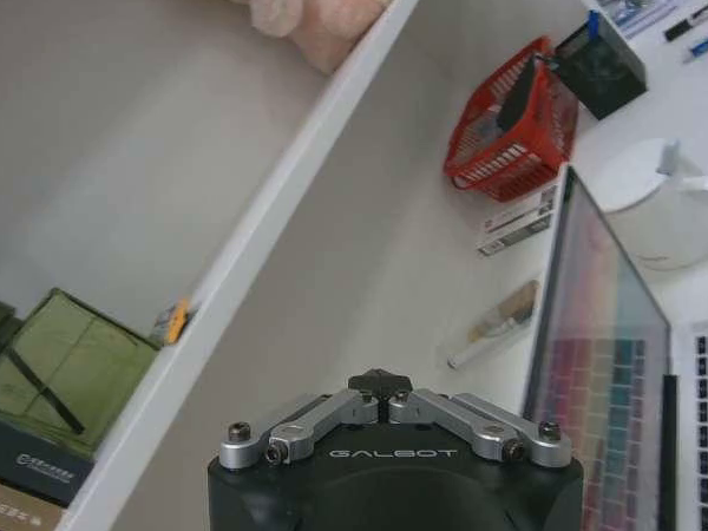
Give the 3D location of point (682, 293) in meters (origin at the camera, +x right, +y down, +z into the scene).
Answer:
(0.299, 0.025, 0.418)

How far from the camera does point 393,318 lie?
0.65 metres

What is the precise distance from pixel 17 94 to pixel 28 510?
0.42 metres

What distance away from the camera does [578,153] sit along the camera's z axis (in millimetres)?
687

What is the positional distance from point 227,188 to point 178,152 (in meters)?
0.07

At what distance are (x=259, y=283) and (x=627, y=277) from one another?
0.38 m

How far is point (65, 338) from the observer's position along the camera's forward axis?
0.34 metres

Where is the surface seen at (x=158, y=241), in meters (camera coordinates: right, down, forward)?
(-0.216, -0.027, 0.513)

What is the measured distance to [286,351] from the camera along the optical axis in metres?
0.55

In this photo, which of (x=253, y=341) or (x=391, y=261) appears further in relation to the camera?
(x=391, y=261)

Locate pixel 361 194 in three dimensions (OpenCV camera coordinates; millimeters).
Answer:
(11, -104, 682)

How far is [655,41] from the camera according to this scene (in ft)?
2.28

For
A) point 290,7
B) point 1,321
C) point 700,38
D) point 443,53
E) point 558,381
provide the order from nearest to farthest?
point 558,381
point 1,321
point 290,7
point 700,38
point 443,53

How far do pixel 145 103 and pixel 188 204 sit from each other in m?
0.13

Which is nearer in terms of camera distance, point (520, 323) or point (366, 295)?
point (520, 323)

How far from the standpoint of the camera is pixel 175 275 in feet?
1.68

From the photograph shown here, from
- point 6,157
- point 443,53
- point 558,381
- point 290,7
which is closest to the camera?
point 558,381

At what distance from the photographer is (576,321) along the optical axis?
274 millimetres

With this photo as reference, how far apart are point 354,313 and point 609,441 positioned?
1.238 feet

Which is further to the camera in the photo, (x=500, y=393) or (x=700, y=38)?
(x=700, y=38)

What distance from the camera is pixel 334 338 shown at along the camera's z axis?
591 mm

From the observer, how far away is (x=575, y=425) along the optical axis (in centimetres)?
25.2

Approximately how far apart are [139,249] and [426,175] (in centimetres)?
46.1
